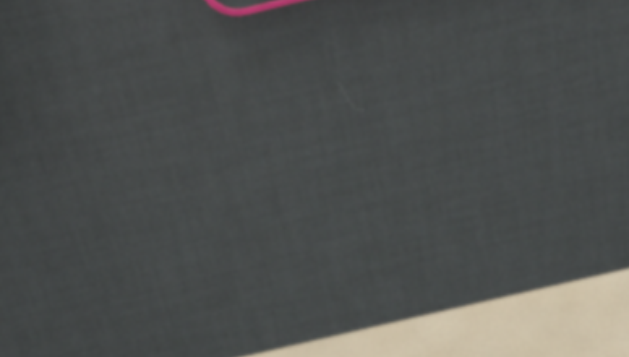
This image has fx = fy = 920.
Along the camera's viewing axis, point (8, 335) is 271 millimeters out.
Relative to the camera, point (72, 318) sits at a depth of 271 millimeters.
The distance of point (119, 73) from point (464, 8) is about 93 millimeters.
